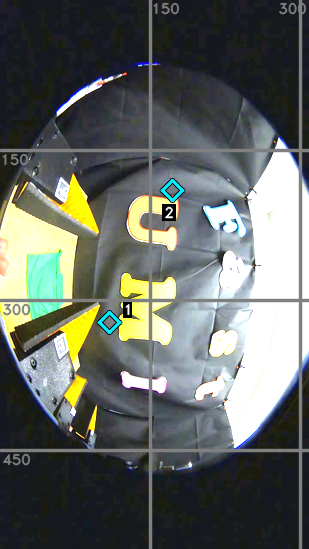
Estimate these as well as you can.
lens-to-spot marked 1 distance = 63 cm
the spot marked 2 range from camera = 67 cm
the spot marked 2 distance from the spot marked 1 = 81 cm
